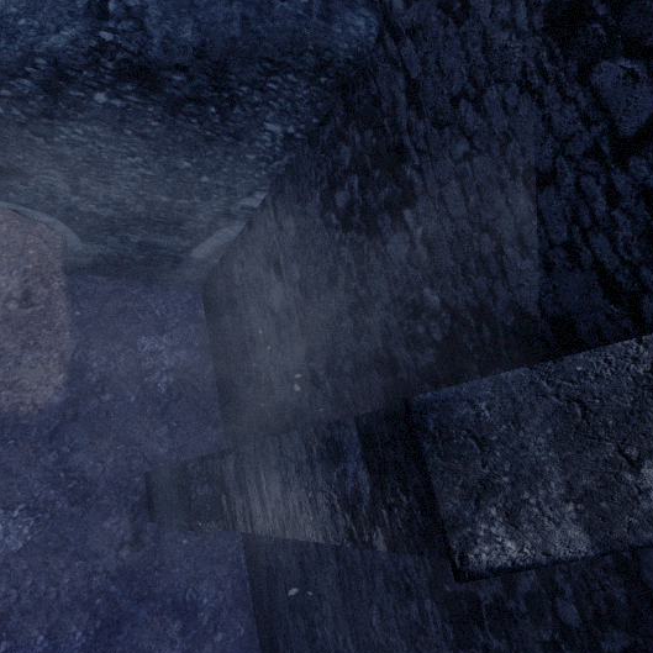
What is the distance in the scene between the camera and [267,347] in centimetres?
477

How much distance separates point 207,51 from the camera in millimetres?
2907

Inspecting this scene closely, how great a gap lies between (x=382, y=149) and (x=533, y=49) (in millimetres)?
1208

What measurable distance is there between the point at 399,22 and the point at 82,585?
6.32 m

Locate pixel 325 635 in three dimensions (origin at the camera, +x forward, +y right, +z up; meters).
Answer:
(4.07, -0.01, -3.09)

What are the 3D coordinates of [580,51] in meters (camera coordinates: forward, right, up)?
(1.94, 1.30, 1.41)

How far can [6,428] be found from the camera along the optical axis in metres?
4.62

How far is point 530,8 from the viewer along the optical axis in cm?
213

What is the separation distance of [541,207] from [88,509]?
5.55 meters

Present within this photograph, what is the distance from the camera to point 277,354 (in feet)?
15.1

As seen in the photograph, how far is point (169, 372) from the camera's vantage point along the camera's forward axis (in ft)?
19.1

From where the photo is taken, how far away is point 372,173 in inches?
126

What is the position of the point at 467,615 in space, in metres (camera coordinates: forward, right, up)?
(2.69, 0.95, -1.93)

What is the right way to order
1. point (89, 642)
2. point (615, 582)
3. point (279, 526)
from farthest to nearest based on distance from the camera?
point (89, 642)
point (279, 526)
point (615, 582)

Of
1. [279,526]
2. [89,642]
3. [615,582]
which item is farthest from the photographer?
[89,642]

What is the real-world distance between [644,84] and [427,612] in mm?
3517

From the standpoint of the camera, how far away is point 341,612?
151 inches

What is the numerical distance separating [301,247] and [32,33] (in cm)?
253

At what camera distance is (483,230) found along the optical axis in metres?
2.43

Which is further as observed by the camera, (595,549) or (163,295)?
(163,295)

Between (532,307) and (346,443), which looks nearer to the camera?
(346,443)

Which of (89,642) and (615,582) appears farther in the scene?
(89,642)

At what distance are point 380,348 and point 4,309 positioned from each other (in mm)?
4784
